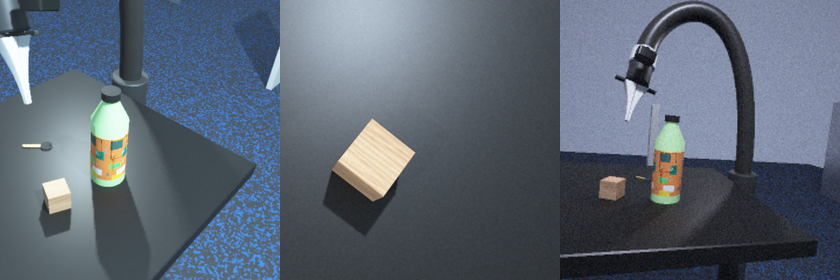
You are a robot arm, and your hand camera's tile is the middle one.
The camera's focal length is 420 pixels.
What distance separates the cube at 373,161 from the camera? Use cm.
Looks like 25.8 cm.
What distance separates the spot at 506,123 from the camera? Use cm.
Looks like 33.4 cm.
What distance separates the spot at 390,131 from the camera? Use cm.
Looks like 30.3 cm.
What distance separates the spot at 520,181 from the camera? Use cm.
Looks like 32.6 cm.
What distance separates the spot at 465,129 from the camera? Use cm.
Looks like 32.2 cm.
